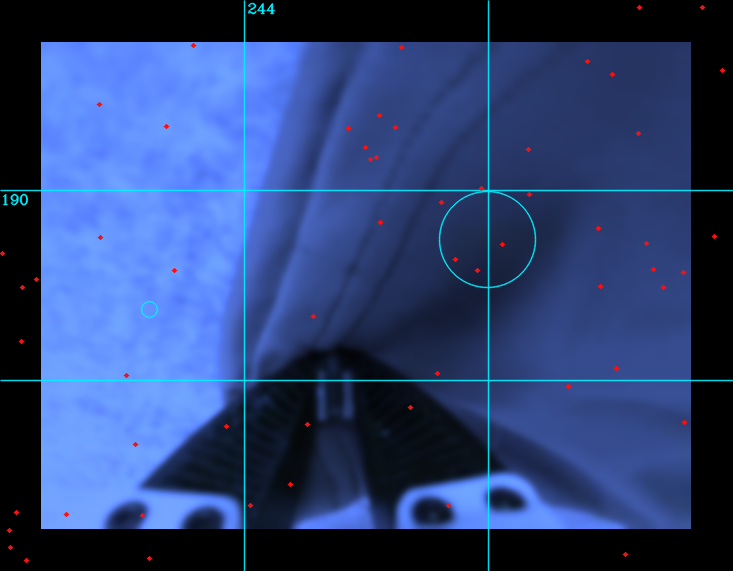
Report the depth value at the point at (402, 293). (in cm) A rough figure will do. 9
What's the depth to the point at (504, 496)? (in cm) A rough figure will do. 8
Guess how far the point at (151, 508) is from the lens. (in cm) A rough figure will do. 7
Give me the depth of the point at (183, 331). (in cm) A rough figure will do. 10
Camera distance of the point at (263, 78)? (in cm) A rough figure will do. 6
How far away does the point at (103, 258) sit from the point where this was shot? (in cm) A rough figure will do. 9
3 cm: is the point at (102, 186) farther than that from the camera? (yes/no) Yes.
